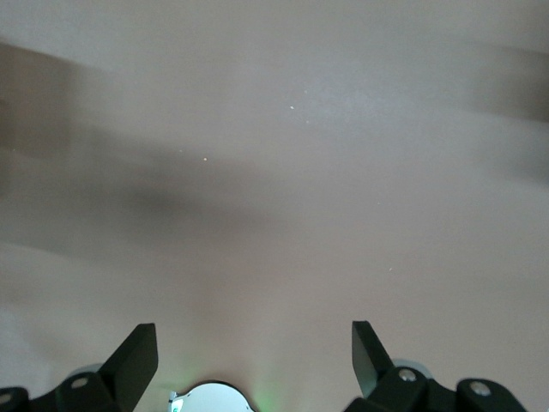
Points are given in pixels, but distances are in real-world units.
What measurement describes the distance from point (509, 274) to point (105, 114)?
2.551 feet

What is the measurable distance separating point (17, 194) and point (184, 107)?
1.168 feet

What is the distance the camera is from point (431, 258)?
60.5 centimetres

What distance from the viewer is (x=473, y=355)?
652 millimetres

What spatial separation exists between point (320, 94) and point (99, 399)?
1.713 ft

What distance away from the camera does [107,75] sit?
54.7 cm

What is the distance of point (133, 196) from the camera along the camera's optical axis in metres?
0.597

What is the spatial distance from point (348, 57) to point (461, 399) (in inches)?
20.71

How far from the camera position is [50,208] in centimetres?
60.9

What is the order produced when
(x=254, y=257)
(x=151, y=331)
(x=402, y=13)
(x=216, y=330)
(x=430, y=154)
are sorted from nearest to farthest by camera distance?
1. (x=151, y=331)
2. (x=402, y=13)
3. (x=430, y=154)
4. (x=254, y=257)
5. (x=216, y=330)

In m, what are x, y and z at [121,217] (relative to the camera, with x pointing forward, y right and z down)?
(0.608, -0.286, 0.019)

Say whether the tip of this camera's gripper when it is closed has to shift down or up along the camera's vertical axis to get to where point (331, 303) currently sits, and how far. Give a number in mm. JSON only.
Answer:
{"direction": "down", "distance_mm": 124}

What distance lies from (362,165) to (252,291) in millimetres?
310

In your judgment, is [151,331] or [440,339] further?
[440,339]

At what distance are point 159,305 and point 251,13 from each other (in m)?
0.551

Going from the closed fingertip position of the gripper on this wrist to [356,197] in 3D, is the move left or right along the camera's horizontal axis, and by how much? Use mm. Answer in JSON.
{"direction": "right", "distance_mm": 151}

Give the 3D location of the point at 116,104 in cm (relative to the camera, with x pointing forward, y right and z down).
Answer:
(55.8, -27.1, -17.4)

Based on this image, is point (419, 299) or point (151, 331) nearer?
point (151, 331)

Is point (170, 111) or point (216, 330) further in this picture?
point (216, 330)

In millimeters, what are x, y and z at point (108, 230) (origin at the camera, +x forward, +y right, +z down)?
(616, -313, 43)

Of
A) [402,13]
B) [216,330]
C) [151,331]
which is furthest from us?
[216,330]

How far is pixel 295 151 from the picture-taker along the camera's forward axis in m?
0.567

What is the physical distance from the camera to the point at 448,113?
0.541m

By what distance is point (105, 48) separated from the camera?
1.761 ft

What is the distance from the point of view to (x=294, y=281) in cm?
62.6

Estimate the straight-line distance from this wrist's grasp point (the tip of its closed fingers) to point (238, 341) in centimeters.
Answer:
54.6

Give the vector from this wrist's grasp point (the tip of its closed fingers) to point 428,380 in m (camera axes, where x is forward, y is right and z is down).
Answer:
(-0.062, 0.058, -0.006)
